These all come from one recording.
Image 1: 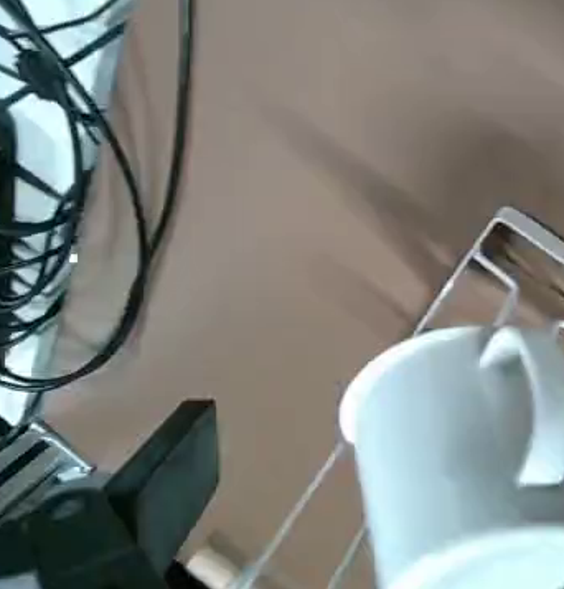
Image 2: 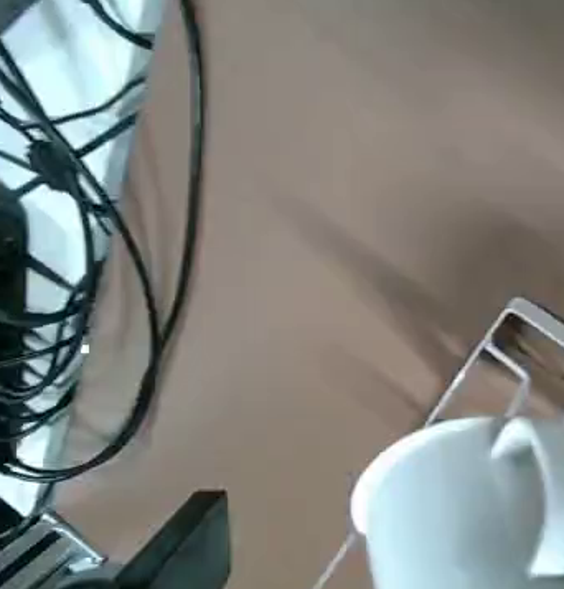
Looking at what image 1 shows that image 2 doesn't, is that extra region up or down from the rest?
Down

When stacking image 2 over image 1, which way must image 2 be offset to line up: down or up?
Up

